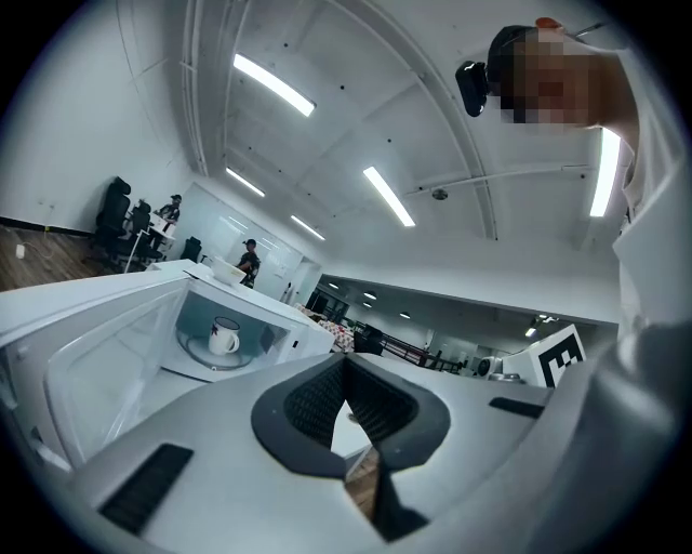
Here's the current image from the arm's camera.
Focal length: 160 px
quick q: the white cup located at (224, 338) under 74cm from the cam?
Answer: yes
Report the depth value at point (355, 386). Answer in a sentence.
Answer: Point (355, 386) sits about 9cm away.
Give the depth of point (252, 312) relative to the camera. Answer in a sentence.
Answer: Its depth is about 36cm.
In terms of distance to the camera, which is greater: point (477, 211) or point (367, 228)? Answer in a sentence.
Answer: The farther one is point (367, 228).
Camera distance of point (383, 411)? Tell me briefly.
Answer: About 7cm from the camera.
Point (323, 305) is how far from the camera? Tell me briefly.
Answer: 431cm or so.
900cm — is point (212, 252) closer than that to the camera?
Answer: yes
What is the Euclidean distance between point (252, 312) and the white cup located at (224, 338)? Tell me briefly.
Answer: Estimated: 13cm.
